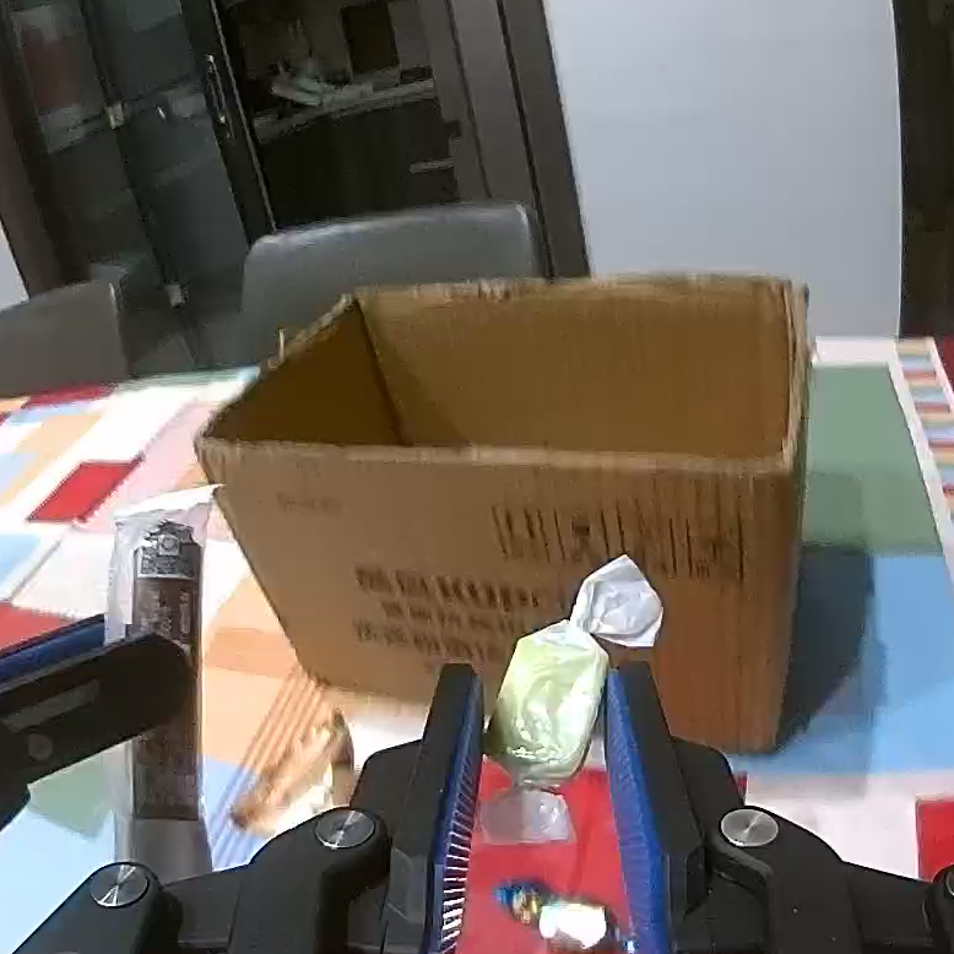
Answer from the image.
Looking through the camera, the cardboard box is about 9.9 inches away.
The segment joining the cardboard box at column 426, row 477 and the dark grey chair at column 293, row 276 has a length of 24.3 inches.
